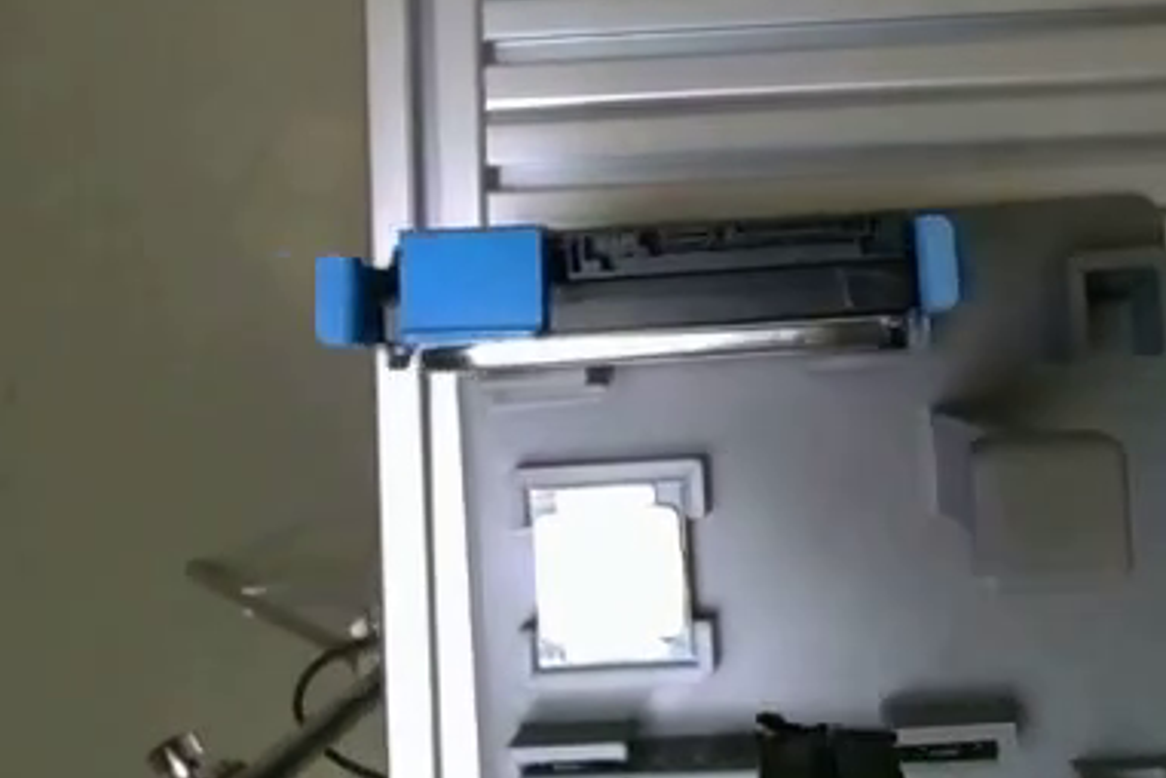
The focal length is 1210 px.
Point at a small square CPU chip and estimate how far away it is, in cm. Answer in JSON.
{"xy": [607, 580], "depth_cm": 34.9}
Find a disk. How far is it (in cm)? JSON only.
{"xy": [659, 280], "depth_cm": 21.8}
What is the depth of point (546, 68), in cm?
37.7
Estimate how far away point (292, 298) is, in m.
1.240
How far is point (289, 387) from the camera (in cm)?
123.5
